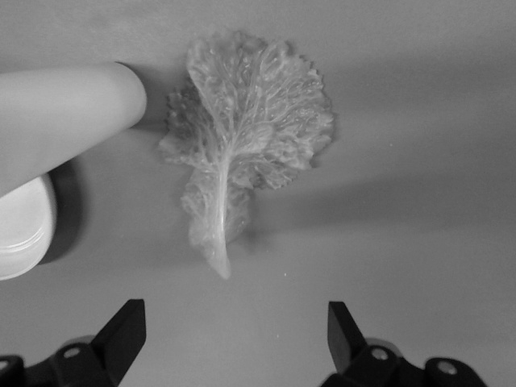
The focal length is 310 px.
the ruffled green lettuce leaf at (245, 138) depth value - 8.5 in
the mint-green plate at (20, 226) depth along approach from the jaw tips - 5.1 in
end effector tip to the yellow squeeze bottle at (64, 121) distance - 5.0 in
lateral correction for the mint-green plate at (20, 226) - Left: 8.3 in
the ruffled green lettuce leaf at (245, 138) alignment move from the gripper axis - Right: 0.0 in and up: 3.6 in
